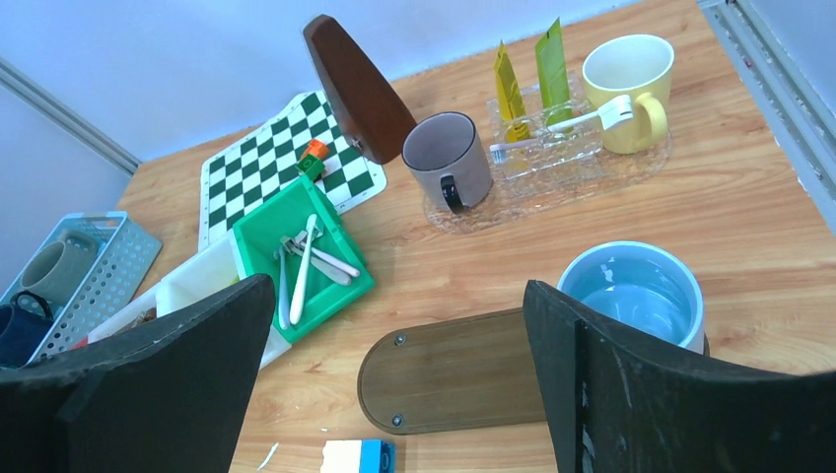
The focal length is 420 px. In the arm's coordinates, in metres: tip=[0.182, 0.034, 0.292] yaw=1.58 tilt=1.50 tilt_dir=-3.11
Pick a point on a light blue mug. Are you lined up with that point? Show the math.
Light blue mug: at (625, 276)
Where the gripper would land if it went straight down: (531, 432)
Gap right in the picture ≈ 0.101 m
Gap up in the picture ≈ 0.096 m
Picture right, in the arm's axes = (cos(yaw), sin(yaw)) = (cos(1.58), sin(1.58)) = (-0.009, 1.000)
Picture up, in the arm's axes = (-sin(yaw), cos(yaw)) = (-1.000, -0.009)
Move = gap right × picture right + gap up × picture up = 0.101 × (-0.009, 1.000) + 0.096 × (-1.000, -0.009) = (-0.097, 0.100) m
New position = tip + move = (0.182, 0.034) + (-0.097, 0.100) = (0.085, 0.134) m
Distance to move = √((-0.097)² + 0.100²) = 0.139 m
Lined up (within 0.02 m)? 0.139 ≥ 0.02, so no
